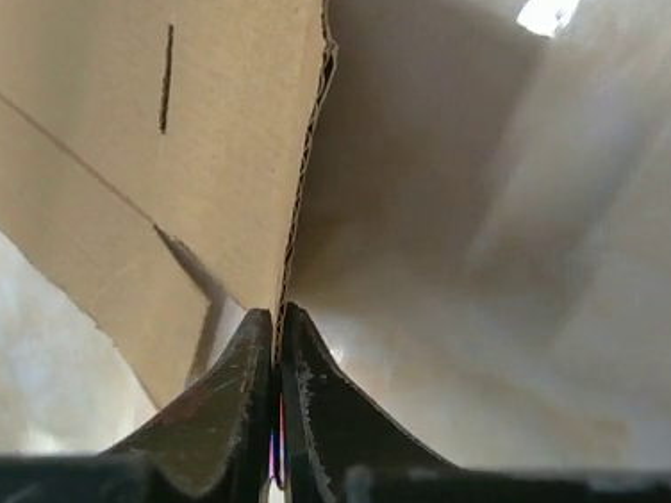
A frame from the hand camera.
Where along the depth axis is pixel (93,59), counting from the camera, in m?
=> 0.21 metres or so.
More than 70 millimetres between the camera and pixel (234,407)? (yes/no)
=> Yes
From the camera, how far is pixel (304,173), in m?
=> Its depth is about 0.16 metres.
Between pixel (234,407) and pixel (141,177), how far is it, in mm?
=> Straight line: 124 millimetres.
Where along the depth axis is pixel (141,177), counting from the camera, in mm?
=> The camera is 201 millimetres from pixel (141,177).
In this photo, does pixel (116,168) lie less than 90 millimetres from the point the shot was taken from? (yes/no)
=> No
